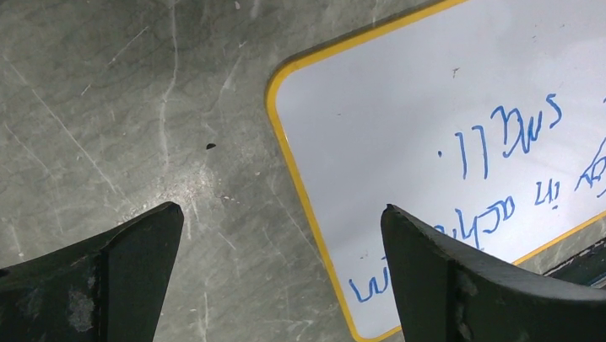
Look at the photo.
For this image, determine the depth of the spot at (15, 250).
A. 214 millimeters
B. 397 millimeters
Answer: A
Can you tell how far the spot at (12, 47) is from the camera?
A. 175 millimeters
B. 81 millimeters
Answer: A
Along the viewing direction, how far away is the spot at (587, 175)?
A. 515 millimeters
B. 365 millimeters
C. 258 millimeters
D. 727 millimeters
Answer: B
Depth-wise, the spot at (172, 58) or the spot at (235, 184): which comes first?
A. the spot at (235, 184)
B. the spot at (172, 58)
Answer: B
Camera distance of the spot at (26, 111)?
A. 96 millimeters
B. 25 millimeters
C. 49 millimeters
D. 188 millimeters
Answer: D
